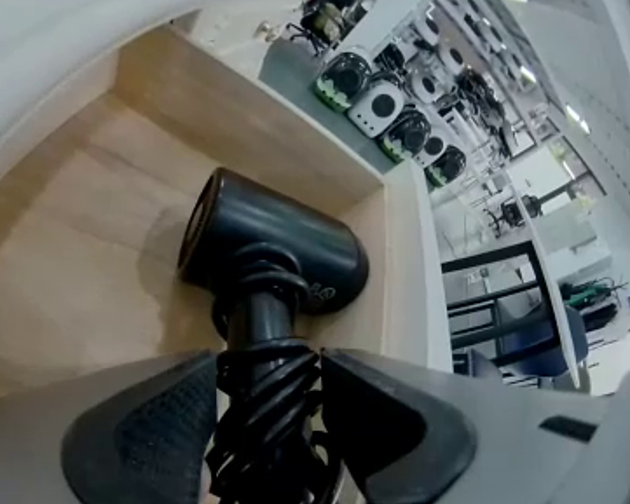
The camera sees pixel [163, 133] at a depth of 18 centimeters.
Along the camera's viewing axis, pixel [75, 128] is 13 centimeters out.
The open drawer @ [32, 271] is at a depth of 10 centimeters.
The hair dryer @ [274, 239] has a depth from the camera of 12 centimeters.
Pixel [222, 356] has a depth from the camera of 10 centimeters.
